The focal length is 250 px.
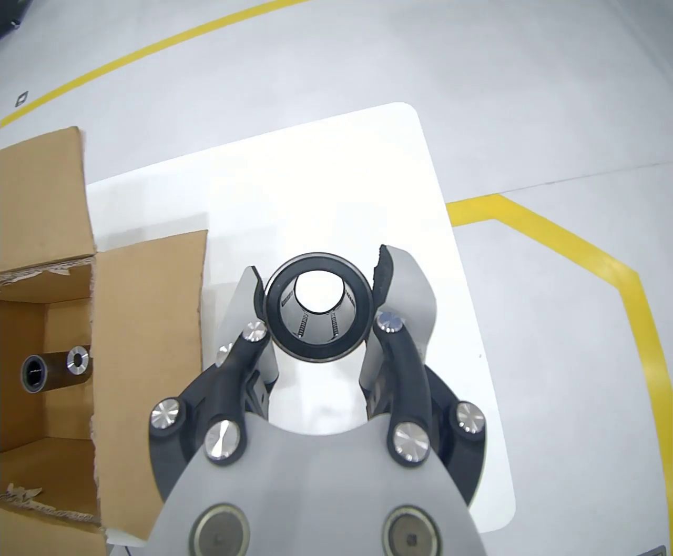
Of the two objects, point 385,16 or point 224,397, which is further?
point 385,16

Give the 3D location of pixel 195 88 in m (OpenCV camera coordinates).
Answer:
(-0.700, -0.958, 1.286)

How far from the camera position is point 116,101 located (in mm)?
1361

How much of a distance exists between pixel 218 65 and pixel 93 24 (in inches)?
55.05

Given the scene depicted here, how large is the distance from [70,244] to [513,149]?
4.318ft

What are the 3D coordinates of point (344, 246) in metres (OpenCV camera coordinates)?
(0.024, -0.030, 0.357)

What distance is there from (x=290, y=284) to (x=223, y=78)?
162.3cm

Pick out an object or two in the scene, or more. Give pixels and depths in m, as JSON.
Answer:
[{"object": "hollow metal sleeve", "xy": [316, 331], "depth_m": 0.117}]

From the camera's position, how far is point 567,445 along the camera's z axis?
706 mm

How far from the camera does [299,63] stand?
4.003 feet

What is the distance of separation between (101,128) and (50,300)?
5.073 ft

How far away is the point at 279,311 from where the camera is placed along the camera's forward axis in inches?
4.39

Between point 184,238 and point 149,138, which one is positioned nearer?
point 184,238

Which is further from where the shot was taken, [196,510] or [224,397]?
[224,397]

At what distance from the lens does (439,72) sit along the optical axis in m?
1.092

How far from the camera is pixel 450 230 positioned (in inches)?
13.31

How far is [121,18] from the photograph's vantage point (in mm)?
1563

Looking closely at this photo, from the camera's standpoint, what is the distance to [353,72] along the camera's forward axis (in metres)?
1.157
